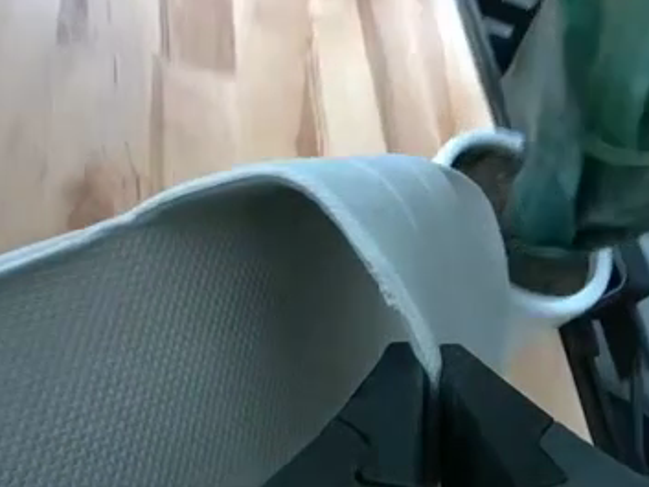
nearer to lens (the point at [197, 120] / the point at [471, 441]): the point at [471, 441]
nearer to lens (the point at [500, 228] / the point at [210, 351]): the point at [210, 351]
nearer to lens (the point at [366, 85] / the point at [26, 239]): the point at [26, 239]
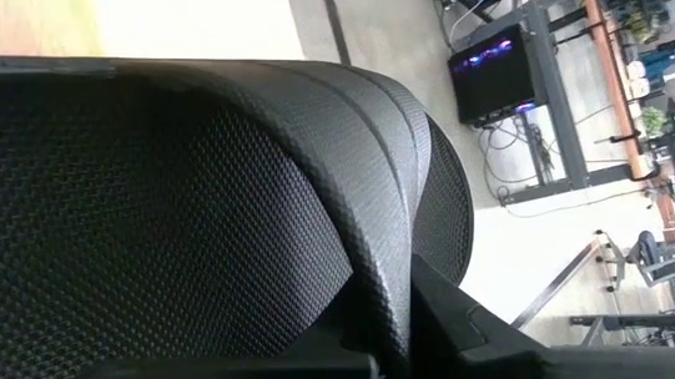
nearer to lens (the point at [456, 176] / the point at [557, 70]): the point at [456, 176]
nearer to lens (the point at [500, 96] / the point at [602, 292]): the point at [500, 96]
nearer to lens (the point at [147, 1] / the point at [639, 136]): the point at [147, 1]
